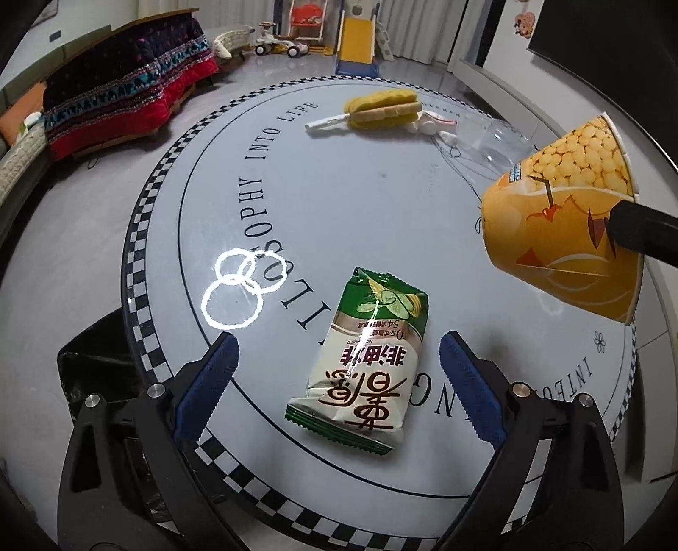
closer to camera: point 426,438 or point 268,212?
point 426,438
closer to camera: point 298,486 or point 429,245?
point 298,486
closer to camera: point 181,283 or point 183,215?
point 181,283
